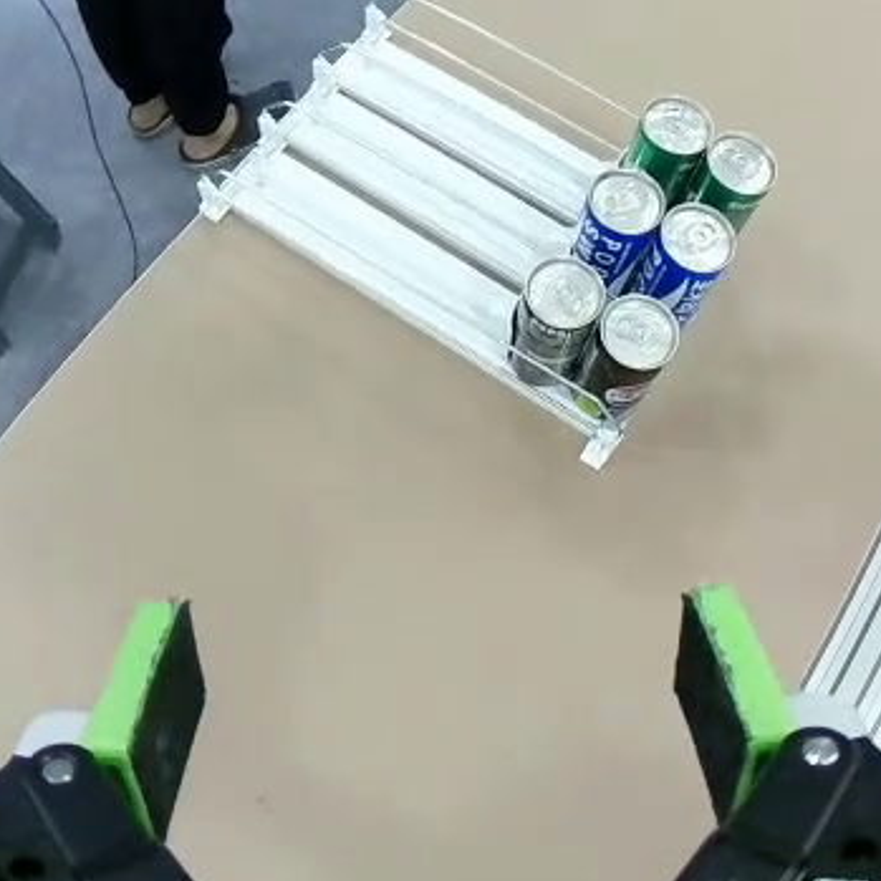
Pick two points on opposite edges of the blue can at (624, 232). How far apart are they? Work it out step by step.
Real span ≈ 4.6 cm
Endpoints: (585, 212), (648, 244)
Span in the image = √((648 - 585)² + (244 - 212)²) = 71 px
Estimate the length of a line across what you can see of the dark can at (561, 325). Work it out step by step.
Real span ≈ 5.0 cm
Endpoints: (518, 308), (589, 336)
Span in the image = √((589 - 518)² + (336 - 308)²) = 76 px
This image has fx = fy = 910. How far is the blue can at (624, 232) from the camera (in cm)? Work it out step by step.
Depth = focal length · real span / span in the image = 910 · 4.6 / 71 = 59.0 cm
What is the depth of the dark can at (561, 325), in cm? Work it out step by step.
Depth = focal length · real span / span in the image = 910 · 5.0 / 76 = 59.9 cm
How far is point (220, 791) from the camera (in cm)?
55.8
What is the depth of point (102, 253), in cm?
169.1
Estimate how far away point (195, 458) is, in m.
0.649
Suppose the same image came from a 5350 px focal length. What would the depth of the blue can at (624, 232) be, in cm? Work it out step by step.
Depth = focal length · real span / span in the image = 5350 · 4.6 / 71 = 346.6 cm
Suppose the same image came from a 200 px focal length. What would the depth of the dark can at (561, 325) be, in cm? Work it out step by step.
Depth = focal length · real span / span in the image = 200 · 5.0 / 76 = 13.2 cm
